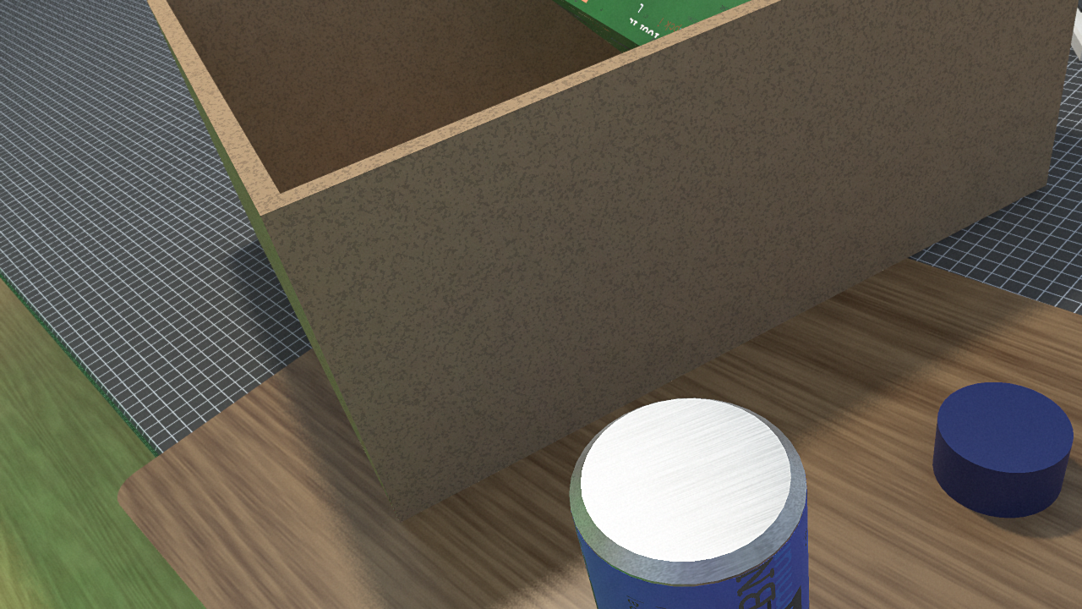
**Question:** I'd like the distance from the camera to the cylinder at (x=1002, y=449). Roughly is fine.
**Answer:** 36 centimetres

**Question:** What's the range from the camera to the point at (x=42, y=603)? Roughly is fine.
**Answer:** 131 centimetres

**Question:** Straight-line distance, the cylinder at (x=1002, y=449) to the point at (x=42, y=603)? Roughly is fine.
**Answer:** 135 centimetres

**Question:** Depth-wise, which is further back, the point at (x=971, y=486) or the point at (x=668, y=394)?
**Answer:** The point at (x=668, y=394)

